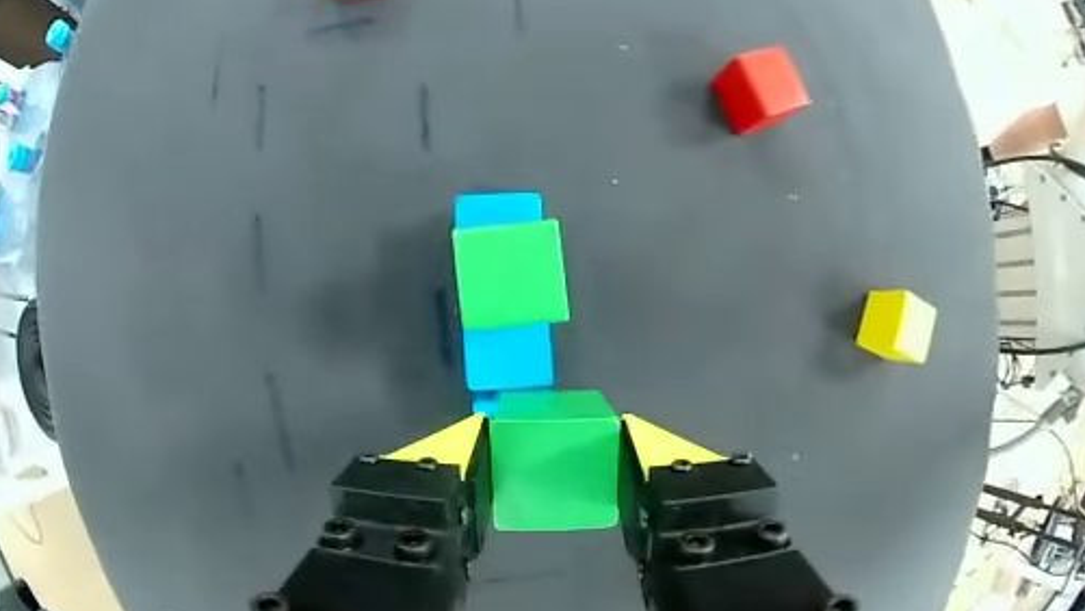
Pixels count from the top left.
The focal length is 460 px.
> Would the green cube at (512, 276) make it through a 2 inches-wide passage? True or false?
True.
> Which is further into the scene, the yellow cube at (895, 323) or the green cube at (512, 276)? Reply in plain English.
Between the yellow cube at (895, 323) and the green cube at (512, 276), the greater distance from the camera belongs to the yellow cube.
